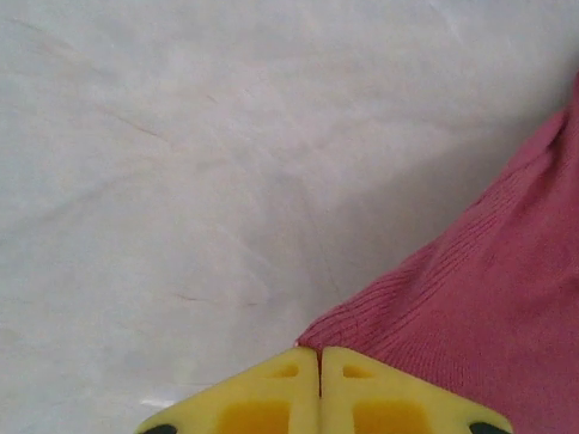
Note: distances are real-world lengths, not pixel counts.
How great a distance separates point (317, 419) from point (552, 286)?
27.0cm

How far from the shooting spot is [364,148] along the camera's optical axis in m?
0.29

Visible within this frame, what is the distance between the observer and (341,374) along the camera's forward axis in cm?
7.9

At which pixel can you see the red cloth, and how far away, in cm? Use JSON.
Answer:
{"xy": [562, 303], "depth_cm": 28.7}

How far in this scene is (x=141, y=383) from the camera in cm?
29.7

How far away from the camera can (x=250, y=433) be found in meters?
0.07

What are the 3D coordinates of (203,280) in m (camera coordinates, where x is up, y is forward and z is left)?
(-0.039, 0.294, 0.052)

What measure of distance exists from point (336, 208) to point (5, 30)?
0.23 m

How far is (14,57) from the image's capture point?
0.28 m

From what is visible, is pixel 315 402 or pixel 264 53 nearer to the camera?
pixel 315 402

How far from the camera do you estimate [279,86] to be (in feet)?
0.94

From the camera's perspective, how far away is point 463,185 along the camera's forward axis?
0.29 metres

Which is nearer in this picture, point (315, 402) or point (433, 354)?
point (315, 402)

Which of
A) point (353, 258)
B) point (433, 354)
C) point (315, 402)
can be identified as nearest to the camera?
point (315, 402)

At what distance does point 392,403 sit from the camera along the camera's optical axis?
0.07 m

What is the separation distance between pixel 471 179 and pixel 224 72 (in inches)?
6.67

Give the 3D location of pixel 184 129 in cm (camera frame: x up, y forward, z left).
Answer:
(5.3, 28.9, 6.4)
